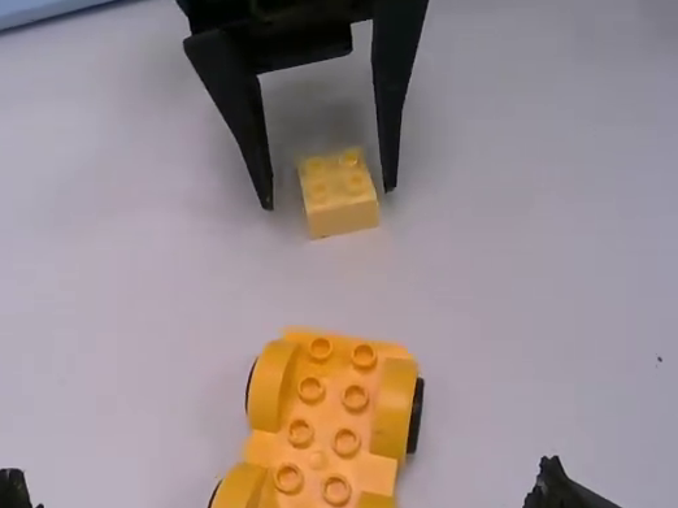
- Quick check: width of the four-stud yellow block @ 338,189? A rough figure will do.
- 0.03 m
